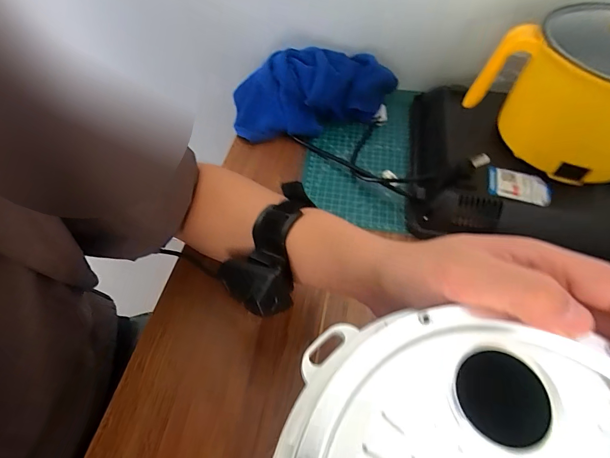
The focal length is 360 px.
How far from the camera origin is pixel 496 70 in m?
0.414

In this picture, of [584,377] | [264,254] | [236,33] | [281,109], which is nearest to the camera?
[584,377]

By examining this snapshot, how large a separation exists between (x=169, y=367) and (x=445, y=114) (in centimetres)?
48.4

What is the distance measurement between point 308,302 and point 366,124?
0.309 metres

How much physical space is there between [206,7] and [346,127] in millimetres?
318

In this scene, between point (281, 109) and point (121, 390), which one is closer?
point (121, 390)

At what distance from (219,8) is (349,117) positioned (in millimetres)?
291

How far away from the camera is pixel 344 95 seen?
52.2cm

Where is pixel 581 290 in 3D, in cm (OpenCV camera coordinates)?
(13.5, 3.0, 18.1)

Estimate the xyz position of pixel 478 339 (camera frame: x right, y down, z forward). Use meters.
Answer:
(0.082, 0.052, 0.174)

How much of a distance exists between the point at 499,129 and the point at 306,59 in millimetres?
269

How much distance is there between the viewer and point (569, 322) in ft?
0.541

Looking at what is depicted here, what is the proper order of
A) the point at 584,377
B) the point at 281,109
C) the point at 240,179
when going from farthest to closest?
the point at 281,109, the point at 240,179, the point at 584,377

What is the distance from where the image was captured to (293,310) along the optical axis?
14.64 inches

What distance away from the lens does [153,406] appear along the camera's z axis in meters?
0.318

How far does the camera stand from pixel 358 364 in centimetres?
15.8

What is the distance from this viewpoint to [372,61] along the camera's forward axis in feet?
1.764

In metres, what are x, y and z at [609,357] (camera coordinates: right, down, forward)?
(0.137, 0.058, 0.168)

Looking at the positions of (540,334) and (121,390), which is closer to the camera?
(540,334)

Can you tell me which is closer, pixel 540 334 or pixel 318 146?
pixel 540 334

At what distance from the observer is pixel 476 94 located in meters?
0.443

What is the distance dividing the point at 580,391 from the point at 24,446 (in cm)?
32.6

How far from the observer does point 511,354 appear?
0.566 ft
